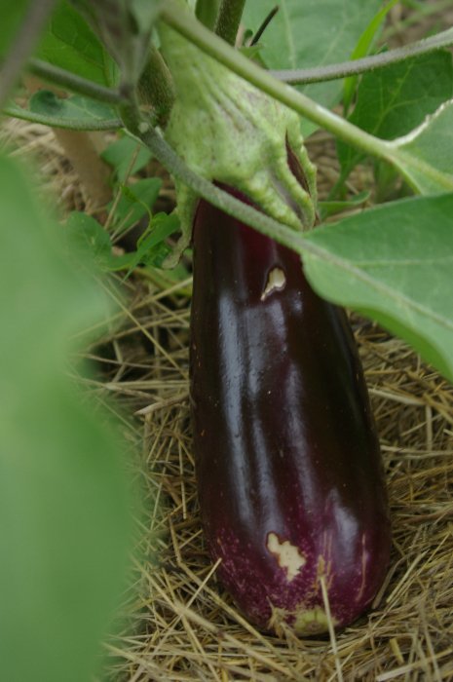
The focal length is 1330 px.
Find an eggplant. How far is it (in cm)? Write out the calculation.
Position in the image: (280, 436)
Opposite edges: (233, 191), (322, 631)
Span in the image = √((322 - 233)² + (631 - 191)²) = 449 px
Physical span ≈ 18.0 cm
Distance = focal length · physical span / span in the image = 1330 · 18.0 / 449 = 53.3 cm
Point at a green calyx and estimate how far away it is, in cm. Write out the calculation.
Position in the image: (234, 137)
Opposite edges: (160, 26), (302, 229)
Span in the image = √((302 - 160)² + (229 - 26)²) = 248 px
Physical span ≈ 9.5 cm
Distance = focal length · physical span / span in the image = 1330 · 9.5 / 248 = 50.9 cm
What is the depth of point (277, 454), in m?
0.53
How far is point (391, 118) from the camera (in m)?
0.65
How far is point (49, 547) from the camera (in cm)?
32.9
